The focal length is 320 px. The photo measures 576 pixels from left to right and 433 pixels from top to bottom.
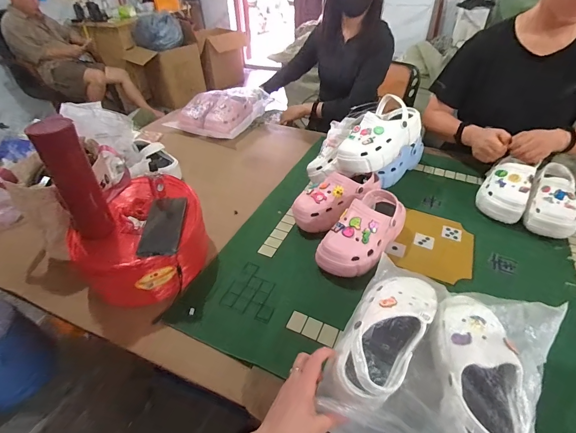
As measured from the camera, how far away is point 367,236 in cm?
67.2

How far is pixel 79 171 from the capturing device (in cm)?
59.2

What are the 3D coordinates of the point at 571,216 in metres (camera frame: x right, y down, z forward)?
(0.681, 0.001, 0.767)

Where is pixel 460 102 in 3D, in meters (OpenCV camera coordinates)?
(0.587, -0.387, 1.083)

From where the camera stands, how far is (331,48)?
137.3 centimetres

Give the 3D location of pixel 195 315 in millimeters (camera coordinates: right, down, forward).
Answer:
(-183, 196, 634)

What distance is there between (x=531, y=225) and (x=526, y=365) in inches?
18.62

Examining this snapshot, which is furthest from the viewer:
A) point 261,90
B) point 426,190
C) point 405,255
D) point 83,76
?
point 83,76

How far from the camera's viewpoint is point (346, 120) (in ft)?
3.005

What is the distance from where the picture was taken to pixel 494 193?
83.5cm

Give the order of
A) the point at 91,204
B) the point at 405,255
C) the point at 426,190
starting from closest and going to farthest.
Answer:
the point at 91,204 < the point at 405,255 < the point at 426,190

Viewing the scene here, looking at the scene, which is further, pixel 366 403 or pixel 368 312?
pixel 368 312

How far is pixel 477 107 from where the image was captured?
3.477 feet

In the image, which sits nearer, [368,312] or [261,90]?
[368,312]

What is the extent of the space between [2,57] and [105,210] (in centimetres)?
215.0

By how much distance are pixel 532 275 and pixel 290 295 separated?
0.532 metres

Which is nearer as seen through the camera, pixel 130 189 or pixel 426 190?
pixel 130 189

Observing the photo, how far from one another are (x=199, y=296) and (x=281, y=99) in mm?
2290

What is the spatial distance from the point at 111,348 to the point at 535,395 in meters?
1.372

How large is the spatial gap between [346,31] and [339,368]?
1.295 metres

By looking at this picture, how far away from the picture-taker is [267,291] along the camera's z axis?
67.8 cm

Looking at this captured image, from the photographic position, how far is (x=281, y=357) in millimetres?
578

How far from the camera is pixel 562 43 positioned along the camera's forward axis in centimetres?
89.9
